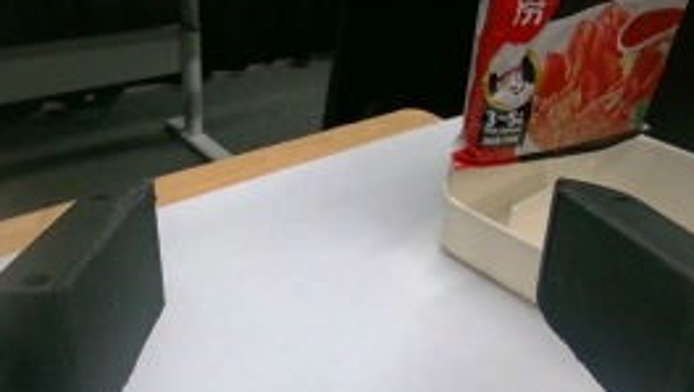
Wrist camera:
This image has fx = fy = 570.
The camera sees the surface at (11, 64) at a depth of 151 cm.
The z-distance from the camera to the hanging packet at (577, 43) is 38 cm.
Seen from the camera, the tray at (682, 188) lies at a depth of 43 cm.
